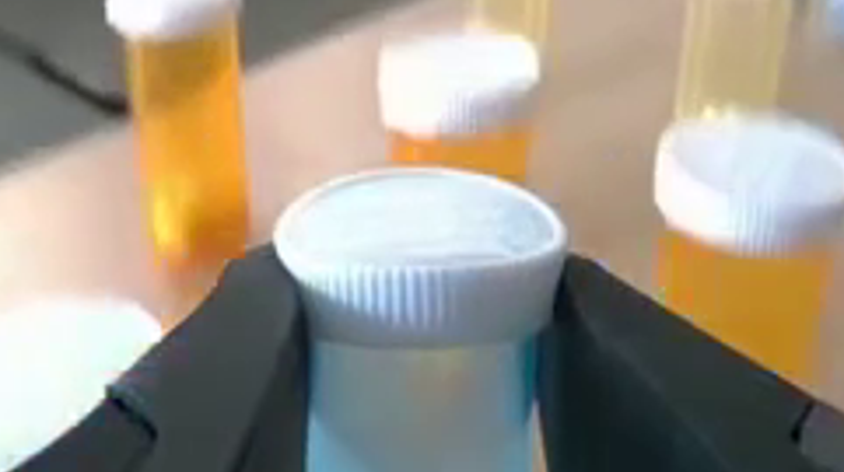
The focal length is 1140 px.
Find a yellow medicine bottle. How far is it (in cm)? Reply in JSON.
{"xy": [457, 82], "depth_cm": 18.6}
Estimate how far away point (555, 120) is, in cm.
30.2
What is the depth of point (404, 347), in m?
0.094
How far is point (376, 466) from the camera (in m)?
0.099
